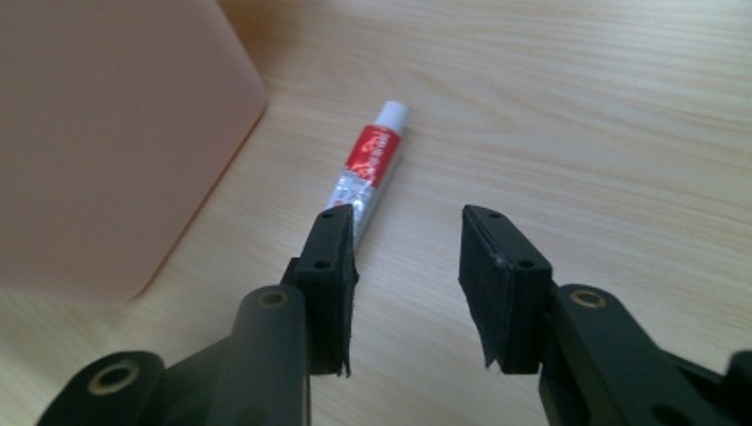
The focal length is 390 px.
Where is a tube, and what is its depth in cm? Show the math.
Location: (366, 171)
Opposite edges: (347, 158), (389, 178)
Size in pixels = sqrt((389 - 347)^2 + (178 - 158)^2) = 47 px
Actual size ≈ 2.2 cm
Depth = focal length * actual size / size in pixels = 390 * 2.2 / 47 = 18.3 cm
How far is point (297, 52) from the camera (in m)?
0.239
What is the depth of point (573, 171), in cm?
17.8
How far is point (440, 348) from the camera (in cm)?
15.8
